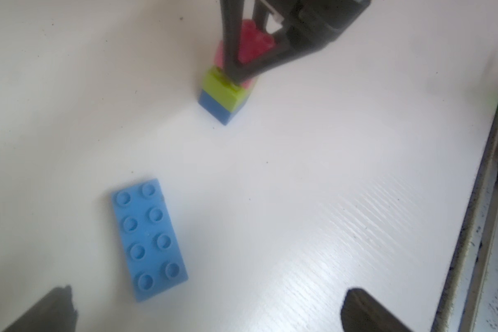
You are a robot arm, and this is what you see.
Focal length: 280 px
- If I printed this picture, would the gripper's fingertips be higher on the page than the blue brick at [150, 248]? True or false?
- false
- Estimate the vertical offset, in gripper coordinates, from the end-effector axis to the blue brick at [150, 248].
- down 4.0 centimetres
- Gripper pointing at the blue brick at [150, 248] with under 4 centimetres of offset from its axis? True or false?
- false
